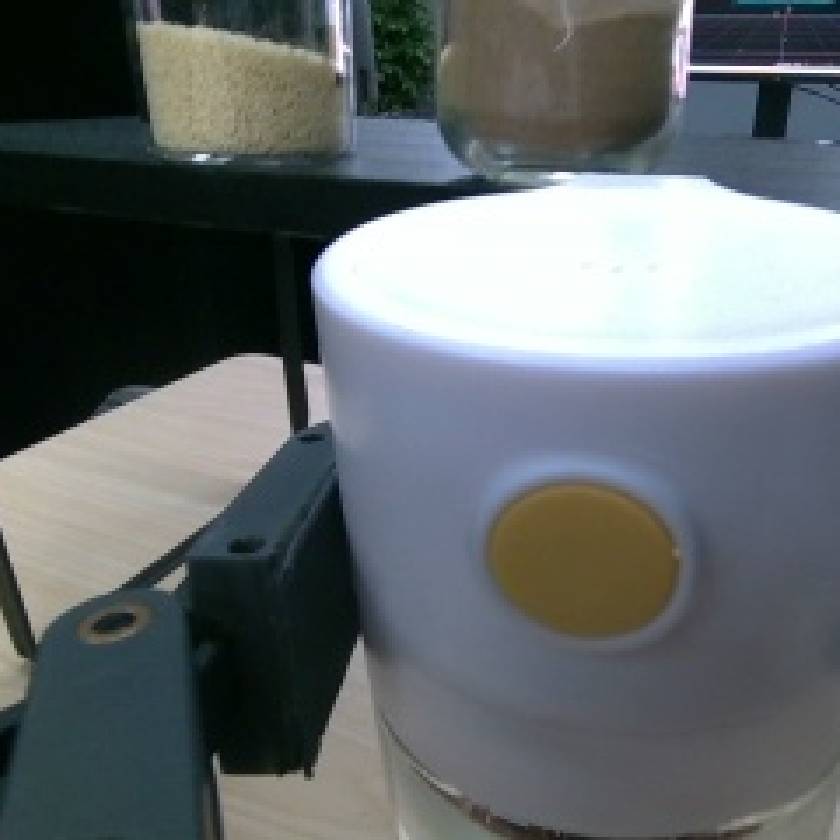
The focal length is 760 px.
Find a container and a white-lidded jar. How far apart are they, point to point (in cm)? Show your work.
Container: at (246, 61), depth ~ 19.1 cm
White-lidded jar: at (635, 351), depth ~ 5.3 cm
Gap across the image ~ 11.7 cm
Depth gap = 19.1 - 5.3 = 13.8 cm
Total distance = sqrt(gap across the image**2 + depth gap**2) = sqrt(11.7**2 + 13.8**2) = 18.1 cm
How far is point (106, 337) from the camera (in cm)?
142.9
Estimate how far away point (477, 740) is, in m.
0.071
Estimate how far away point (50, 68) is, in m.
1.262
